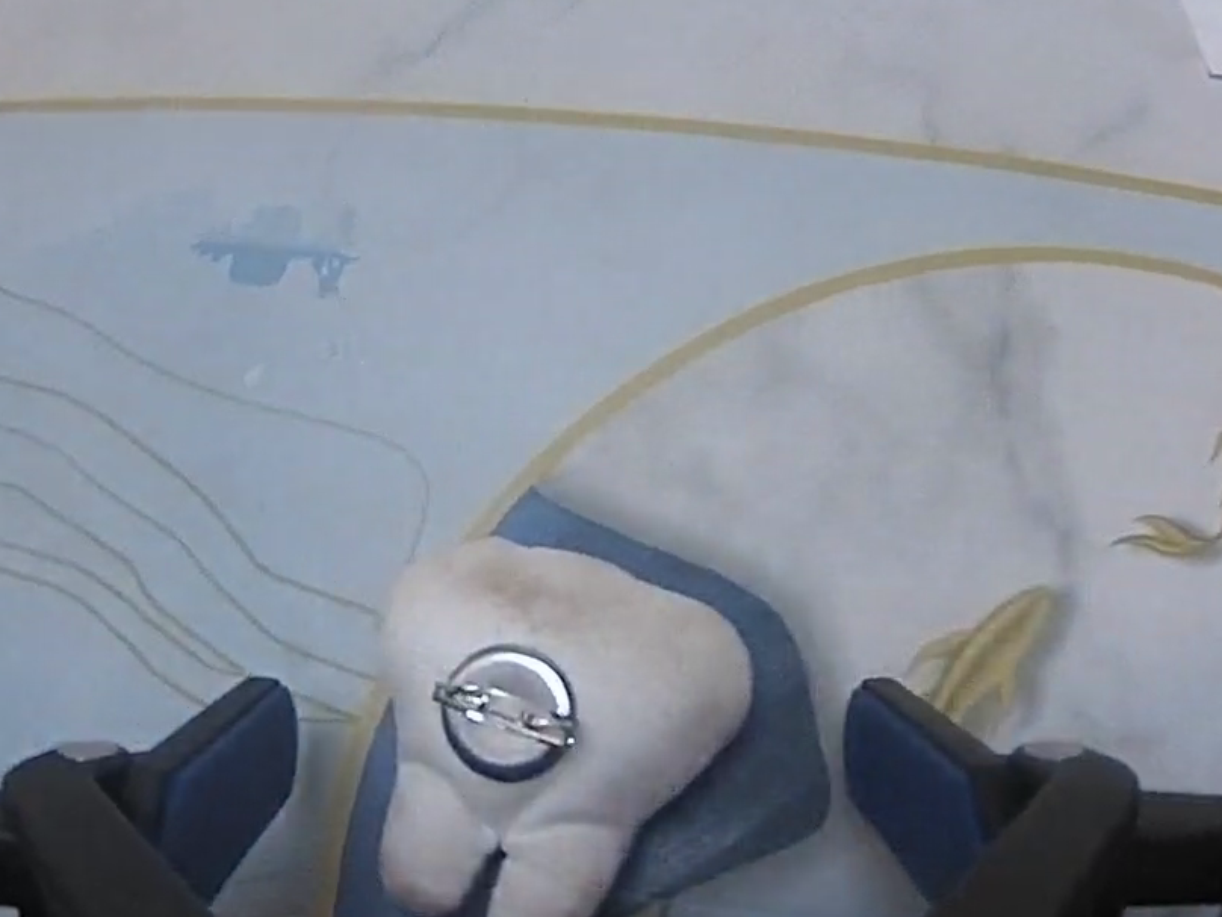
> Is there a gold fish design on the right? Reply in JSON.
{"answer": "yes"}
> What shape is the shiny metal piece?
Round, like a disc
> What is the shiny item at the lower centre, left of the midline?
It is a round metal badge with its pin clasp facing up.
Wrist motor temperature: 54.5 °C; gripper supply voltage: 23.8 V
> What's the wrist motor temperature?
54.5 °C
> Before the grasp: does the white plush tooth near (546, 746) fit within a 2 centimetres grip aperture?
no
